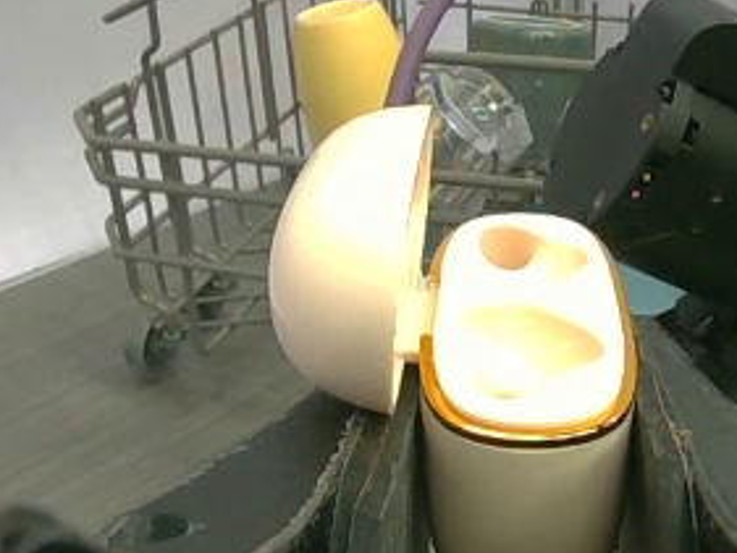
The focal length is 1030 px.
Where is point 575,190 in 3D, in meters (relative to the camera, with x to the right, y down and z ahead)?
(0.051, -0.021, 0.249)

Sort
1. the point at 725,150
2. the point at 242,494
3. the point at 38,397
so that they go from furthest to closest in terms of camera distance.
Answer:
the point at 38,397
the point at 725,150
the point at 242,494

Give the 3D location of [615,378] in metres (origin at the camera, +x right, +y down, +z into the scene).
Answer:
(0.025, 0.010, 0.103)

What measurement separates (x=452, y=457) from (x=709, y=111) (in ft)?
0.50

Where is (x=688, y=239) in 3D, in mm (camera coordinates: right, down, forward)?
(75, -8, 236)

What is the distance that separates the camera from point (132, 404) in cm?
56.9

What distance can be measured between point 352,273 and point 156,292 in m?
0.57

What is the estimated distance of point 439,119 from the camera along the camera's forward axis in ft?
1.79

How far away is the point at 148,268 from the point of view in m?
0.69

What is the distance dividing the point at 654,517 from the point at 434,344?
0.04 metres

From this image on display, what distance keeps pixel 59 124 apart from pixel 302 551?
2.298 feet

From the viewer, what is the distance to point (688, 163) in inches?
8.88

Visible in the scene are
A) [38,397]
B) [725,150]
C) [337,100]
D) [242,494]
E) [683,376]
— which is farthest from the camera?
[337,100]

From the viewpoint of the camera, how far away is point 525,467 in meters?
0.10

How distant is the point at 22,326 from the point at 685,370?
585 mm

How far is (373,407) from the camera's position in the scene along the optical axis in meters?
0.10

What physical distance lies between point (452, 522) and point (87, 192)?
690 millimetres

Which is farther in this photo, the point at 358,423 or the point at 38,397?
the point at 38,397

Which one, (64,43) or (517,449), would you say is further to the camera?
(64,43)

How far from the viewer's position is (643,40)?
24.0 cm

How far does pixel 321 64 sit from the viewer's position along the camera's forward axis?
671mm

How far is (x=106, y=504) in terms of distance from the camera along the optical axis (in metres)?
0.50

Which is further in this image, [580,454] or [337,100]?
[337,100]
